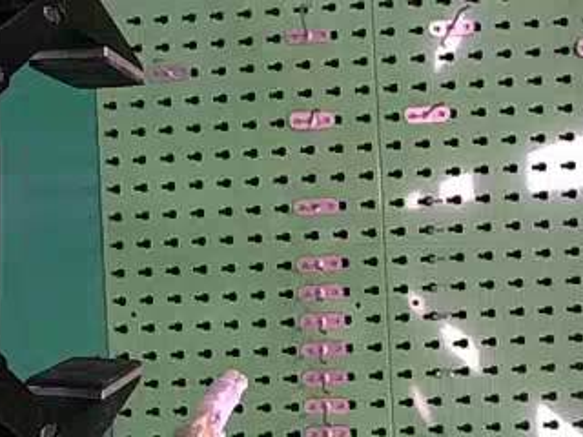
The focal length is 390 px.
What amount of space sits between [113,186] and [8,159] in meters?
0.209

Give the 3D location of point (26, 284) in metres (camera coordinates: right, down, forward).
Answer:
(-0.356, 0.090, 0.561)

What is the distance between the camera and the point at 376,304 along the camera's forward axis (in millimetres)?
672

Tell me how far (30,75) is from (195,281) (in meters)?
0.390

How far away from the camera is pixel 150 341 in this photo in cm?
71.8

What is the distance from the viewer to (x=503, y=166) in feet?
2.126

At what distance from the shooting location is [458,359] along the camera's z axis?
2.150 feet

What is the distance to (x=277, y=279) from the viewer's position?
692mm

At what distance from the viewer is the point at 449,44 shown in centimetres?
66.1

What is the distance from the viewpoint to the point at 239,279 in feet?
2.297

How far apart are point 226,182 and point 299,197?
13.8 cm

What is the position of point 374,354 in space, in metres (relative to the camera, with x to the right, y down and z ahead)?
(0.145, 0.236, 0.671)

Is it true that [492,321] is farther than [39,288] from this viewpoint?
Yes

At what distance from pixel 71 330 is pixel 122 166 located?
283 mm

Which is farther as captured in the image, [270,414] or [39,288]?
[270,414]

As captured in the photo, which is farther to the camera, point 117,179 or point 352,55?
point 117,179

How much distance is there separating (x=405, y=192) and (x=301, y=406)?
41.8 centimetres

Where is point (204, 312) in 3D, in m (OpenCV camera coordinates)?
(-0.150, 0.166, 0.707)

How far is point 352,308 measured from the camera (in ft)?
2.221

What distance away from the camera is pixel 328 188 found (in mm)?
683
